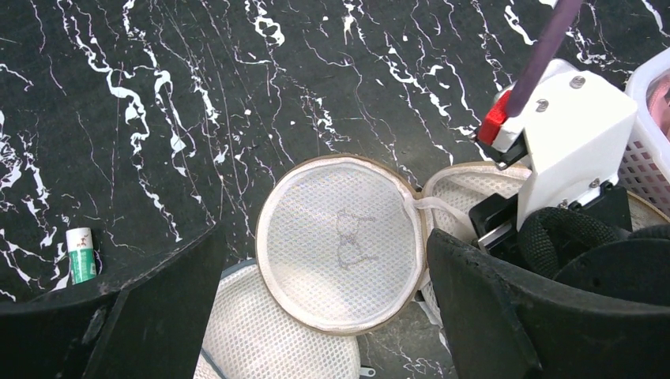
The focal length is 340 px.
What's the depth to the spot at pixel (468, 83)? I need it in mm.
The spot at pixel (468, 83) sits about 363 millimeters away.

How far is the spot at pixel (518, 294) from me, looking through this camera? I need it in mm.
The depth is 77 millimeters.

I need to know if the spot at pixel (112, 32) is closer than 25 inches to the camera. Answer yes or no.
Yes

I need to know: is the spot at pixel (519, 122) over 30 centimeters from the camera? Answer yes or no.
No

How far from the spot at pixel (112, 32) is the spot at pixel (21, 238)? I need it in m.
That's roughly 0.235 meters.

